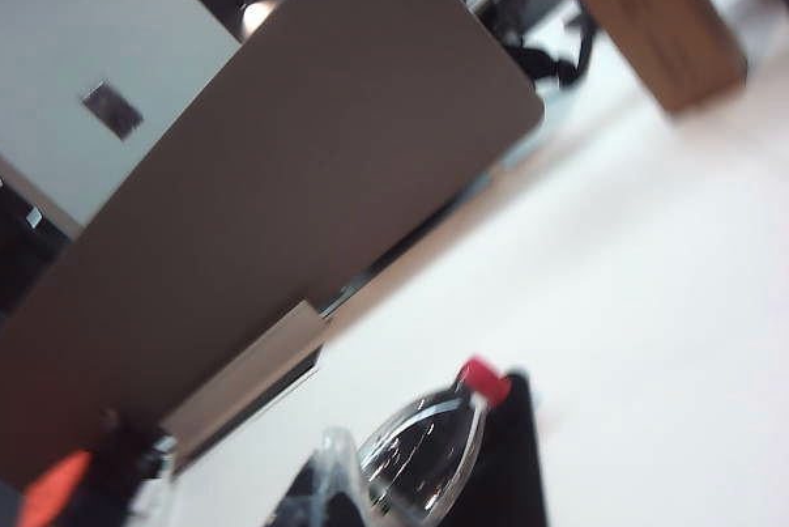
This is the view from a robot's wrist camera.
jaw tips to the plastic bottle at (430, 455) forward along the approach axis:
18 cm.
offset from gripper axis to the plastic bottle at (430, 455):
4 cm to the right, 21 cm down.
